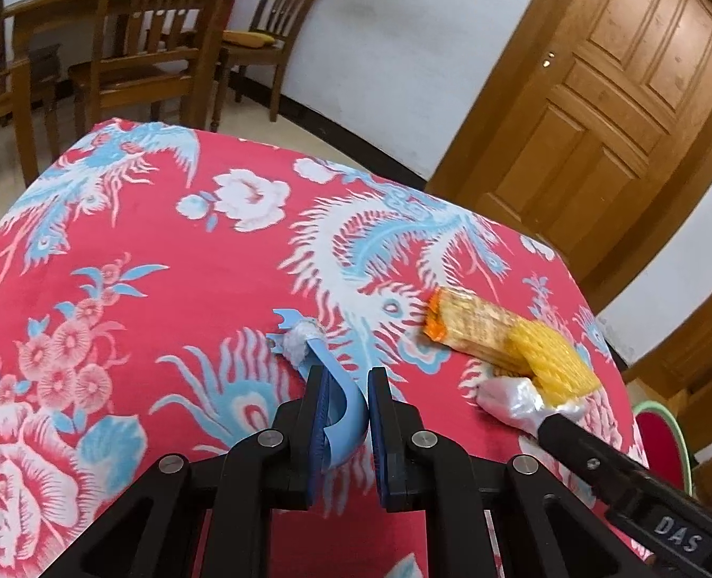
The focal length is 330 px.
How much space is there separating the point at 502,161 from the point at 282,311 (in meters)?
1.52

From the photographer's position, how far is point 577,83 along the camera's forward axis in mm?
951

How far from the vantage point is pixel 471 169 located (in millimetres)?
1426

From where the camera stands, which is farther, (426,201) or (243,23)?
(243,23)

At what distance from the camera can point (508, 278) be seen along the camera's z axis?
0.28m

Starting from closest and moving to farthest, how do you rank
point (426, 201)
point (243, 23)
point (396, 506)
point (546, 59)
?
point (396, 506), point (426, 201), point (546, 59), point (243, 23)

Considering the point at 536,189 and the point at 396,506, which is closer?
the point at 396,506

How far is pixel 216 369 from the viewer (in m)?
0.13

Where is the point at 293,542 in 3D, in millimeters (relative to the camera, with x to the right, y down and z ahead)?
(-24, 99, 97)

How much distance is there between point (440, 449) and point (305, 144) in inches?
65.40

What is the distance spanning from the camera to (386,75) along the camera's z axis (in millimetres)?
1258

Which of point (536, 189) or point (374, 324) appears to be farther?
point (536, 189)

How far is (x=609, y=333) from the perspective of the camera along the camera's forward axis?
3.800ft

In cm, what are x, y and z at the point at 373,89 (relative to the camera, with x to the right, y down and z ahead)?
(8.7, -93.7, 132.5)

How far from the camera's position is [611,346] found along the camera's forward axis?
1.17m

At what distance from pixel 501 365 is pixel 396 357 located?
77mm

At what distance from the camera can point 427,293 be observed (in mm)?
224

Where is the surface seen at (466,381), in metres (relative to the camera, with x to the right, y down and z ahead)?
(0.067, 0.056, 0.184)

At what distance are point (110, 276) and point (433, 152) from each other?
4.661ft

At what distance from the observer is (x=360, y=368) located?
0.16 metres

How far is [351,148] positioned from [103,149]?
148.6 cm

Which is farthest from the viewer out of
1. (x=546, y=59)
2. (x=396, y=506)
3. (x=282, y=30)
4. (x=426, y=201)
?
(x=282, y=30)

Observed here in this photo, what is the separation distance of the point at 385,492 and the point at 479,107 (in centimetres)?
138.5
